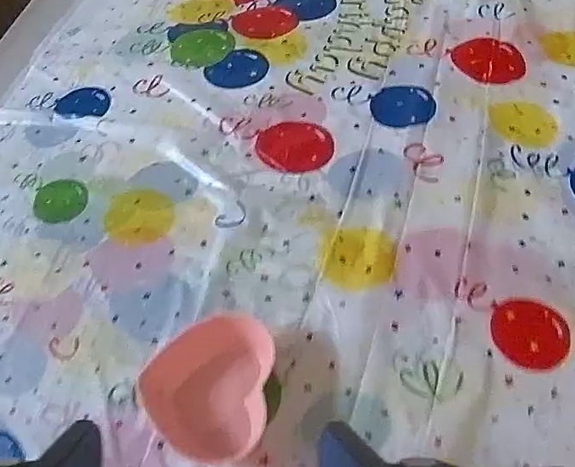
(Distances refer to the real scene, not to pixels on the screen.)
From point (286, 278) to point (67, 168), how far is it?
19.3cm

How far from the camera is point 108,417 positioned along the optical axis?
0.31 metres

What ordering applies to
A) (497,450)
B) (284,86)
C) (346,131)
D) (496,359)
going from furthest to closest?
(284,86) → (346,131) → (496,359) → (497,450)

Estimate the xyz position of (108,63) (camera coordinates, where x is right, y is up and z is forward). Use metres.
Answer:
(-0.143, 0.141, 0.490)

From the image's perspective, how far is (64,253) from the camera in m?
0.38

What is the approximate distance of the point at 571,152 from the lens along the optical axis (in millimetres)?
357

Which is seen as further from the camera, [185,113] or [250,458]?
[185,113]

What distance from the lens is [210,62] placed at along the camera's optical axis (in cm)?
46.3

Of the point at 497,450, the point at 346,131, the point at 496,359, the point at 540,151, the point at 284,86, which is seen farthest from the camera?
the point at 284,86

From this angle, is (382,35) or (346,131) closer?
(346,131)

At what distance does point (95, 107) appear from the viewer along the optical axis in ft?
1.52

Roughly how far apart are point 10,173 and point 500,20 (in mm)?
380

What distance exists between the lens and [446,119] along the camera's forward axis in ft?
1.27

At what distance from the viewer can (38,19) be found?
22.36 inches

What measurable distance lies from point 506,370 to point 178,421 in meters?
0.16

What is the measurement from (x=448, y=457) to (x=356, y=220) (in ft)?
0.47

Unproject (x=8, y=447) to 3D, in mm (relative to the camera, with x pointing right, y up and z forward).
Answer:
(-155, -119, 313)

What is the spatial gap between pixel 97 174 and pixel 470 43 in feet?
0.91

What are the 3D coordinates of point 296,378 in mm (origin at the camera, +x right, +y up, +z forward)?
(5, -72, 308)

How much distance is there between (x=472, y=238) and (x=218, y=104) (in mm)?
201

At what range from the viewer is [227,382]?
12.36 inches

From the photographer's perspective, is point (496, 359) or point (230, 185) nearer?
point (496, 359)

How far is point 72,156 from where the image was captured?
43.7 cm
